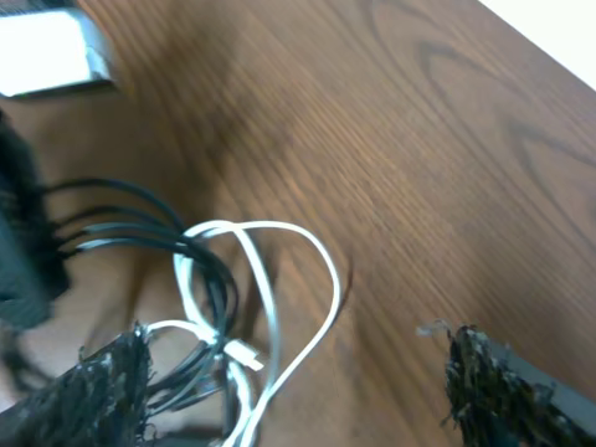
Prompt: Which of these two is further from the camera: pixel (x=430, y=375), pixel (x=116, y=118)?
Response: pixel (x=116, y=118)

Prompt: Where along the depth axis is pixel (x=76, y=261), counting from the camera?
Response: about 26.8 cm

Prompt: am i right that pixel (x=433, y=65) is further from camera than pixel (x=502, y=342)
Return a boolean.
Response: true

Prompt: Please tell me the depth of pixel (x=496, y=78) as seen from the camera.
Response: about 36.9 cm

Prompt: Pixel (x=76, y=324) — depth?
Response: about 25.3 cm

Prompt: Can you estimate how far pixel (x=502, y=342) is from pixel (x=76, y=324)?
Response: about 28.0 cm

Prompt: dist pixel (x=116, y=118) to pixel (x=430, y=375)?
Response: about 29.8 cm

